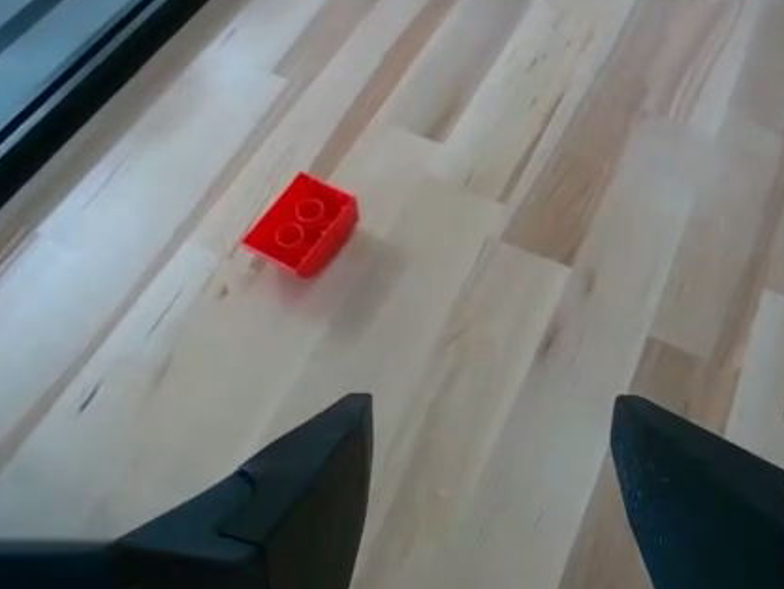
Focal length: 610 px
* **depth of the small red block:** 277 millimeters
